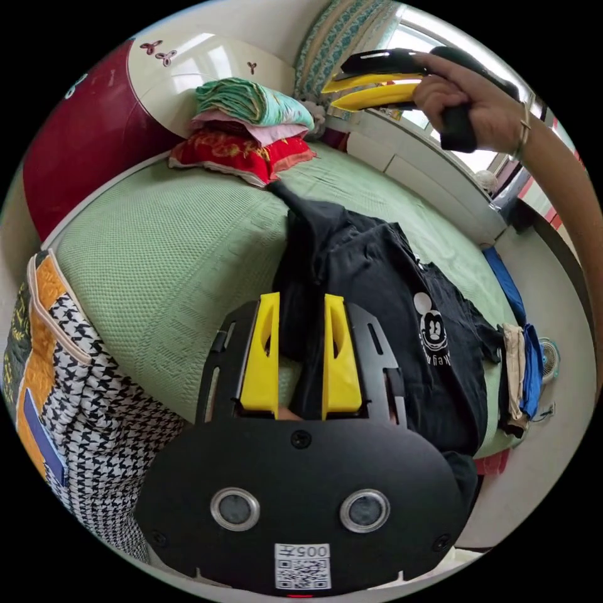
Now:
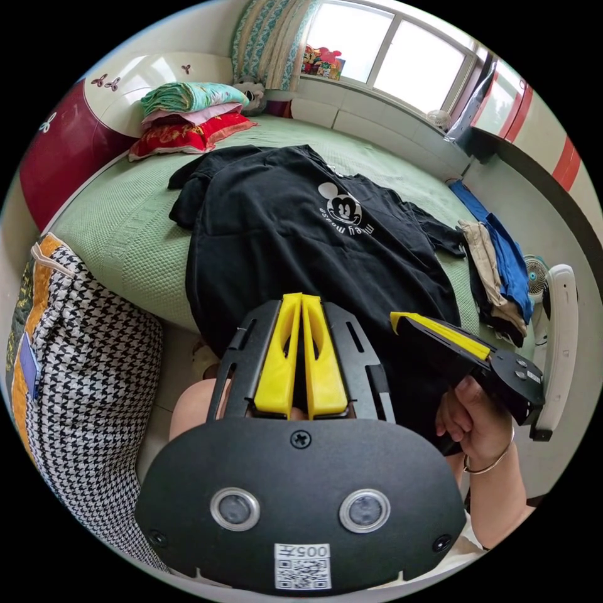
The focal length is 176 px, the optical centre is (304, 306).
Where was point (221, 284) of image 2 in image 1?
hidden
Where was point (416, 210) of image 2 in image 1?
[473, 310]
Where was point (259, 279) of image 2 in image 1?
hidden
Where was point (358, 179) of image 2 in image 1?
[432, 270]
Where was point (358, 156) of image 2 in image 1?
[417, 220]
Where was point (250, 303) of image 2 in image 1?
hidden
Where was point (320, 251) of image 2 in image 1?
[415, 394]
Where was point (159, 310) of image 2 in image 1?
hidden
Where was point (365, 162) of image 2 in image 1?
[425, 233]
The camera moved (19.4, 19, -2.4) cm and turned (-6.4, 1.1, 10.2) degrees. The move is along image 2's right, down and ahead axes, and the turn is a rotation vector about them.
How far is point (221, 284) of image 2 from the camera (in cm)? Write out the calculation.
Same point in image 1: hidden, so can't triangulate
Depth ~ 25.6 cm
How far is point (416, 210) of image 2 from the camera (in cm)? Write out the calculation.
Same point in image 1: (473, 310)
Lens distortion: too large to triangulate
Depth ~ 50.0 cm
